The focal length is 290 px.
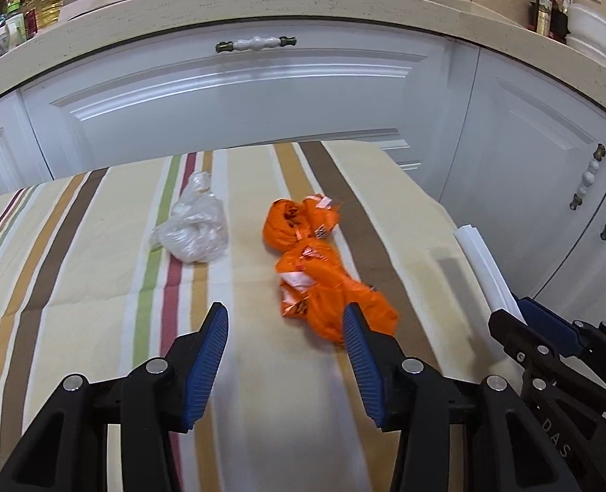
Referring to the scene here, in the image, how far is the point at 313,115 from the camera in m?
0.479

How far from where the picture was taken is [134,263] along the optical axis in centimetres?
21.0

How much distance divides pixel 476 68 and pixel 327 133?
1.131 ft

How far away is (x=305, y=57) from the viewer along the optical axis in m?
0.398

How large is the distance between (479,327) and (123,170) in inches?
15.82

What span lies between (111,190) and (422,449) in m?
0.351

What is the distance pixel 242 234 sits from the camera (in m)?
0.236

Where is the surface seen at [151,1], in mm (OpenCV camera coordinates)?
(-192, -317, 242)

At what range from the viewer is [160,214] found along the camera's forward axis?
0.252 meters

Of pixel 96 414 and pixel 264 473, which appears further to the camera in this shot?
pixel 264 473

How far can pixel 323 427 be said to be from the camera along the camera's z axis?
135mm

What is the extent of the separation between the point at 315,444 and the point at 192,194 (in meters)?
0.188

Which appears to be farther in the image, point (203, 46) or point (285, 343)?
point (203, 46)

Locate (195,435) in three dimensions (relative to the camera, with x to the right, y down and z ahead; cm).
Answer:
(-5.6, 10.3, 12.7)

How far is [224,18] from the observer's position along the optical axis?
30.0 cm

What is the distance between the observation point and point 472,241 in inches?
6.97

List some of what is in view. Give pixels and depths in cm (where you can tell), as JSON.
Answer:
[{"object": "crumpled orange bag", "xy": [314, 272], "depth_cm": 15.3}, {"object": "striped desk", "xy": [47, 263], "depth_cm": 20.1}, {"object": "clear plastic bag", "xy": [193, 230]}]

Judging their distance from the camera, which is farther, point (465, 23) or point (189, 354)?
point (465, 23)
